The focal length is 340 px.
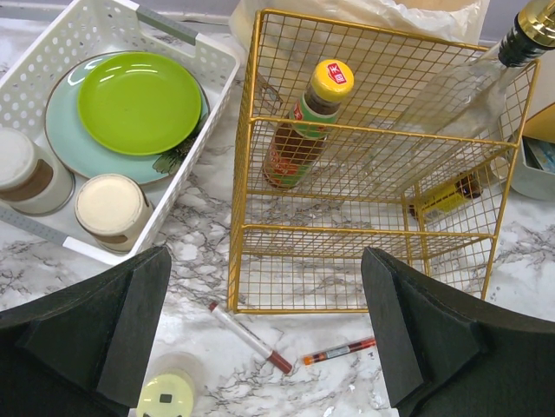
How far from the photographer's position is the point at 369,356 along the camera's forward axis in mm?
433

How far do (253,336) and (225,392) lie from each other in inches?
2.70

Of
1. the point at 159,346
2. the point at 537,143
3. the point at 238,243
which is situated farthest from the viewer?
the point at 537,143

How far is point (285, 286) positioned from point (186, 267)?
0.127 metres

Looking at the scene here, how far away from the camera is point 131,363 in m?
0.110

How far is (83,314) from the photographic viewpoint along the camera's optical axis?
3.27 inches

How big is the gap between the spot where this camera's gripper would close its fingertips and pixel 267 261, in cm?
29.7

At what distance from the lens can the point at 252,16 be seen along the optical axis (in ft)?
1.123

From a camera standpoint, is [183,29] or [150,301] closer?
[150,301]

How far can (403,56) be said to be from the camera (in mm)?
300

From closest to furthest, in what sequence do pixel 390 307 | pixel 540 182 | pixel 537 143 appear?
pixel 390 307
pixel 540 182
pixel 537 143

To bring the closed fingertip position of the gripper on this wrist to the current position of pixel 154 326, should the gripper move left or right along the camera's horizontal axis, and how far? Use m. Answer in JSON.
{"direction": "left", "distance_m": 0.042}

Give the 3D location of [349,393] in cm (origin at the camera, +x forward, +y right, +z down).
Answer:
(41.5, 8.4, 22.1)

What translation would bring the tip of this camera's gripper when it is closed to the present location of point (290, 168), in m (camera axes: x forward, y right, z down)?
(0.213, 0.018, -0.065)

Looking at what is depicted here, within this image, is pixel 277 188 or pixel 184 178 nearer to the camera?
pixel 184 178

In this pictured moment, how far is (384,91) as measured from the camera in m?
0.351

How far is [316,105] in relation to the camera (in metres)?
0.281

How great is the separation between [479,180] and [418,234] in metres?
0.127

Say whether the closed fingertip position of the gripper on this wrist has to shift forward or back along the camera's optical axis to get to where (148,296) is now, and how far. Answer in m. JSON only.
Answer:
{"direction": "back", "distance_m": 0.025}

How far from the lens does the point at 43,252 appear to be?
39.4cm

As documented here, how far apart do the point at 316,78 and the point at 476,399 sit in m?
0.241

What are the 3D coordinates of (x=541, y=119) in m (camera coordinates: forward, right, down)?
(0.433, 0.337, -0.120)

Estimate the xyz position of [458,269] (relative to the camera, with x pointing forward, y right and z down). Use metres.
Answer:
(0.493, 0.260, 0.083)

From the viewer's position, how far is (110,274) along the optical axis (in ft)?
0.353

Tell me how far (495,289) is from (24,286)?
618 millimetres

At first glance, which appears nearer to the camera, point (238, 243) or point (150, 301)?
point (150, 301)

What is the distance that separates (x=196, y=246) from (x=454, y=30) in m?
0.351
